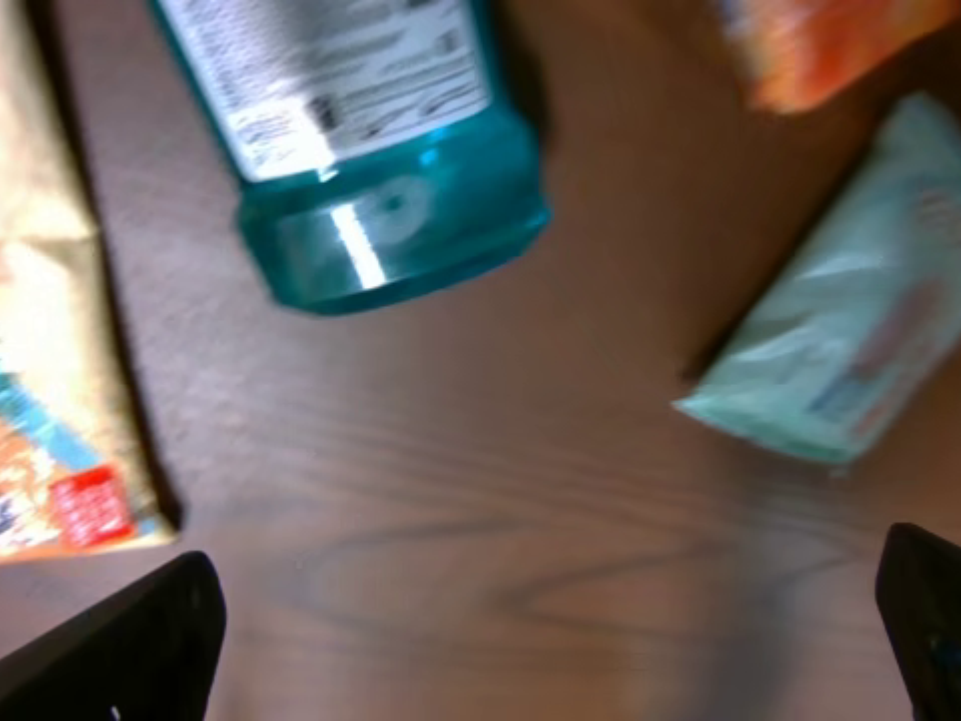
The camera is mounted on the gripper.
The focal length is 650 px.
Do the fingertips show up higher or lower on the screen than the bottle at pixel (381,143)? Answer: lower
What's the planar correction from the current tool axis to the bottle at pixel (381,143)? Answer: 0.033 m to the left, 0.055 m up
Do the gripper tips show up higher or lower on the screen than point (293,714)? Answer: higher
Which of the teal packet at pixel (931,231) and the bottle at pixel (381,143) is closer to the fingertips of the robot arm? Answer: bottle
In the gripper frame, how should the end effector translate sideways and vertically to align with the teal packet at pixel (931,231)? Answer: 0.129 m to the right, 0.022 m up
